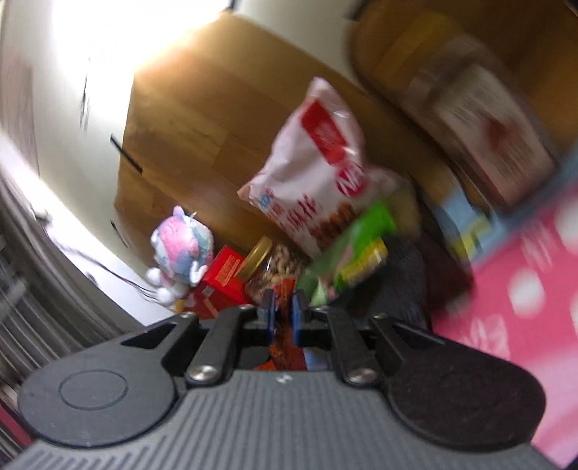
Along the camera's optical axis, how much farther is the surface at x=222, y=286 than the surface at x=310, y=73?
0.151 meters.
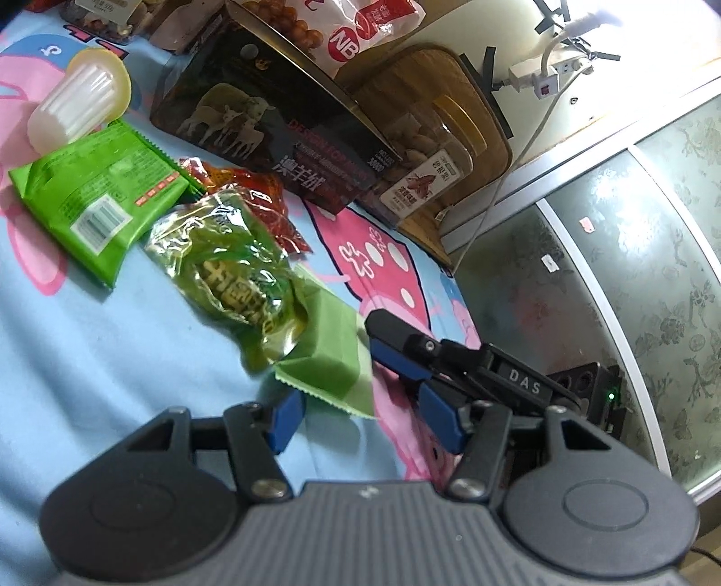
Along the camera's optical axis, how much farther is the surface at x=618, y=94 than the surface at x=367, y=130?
0.227 meters.
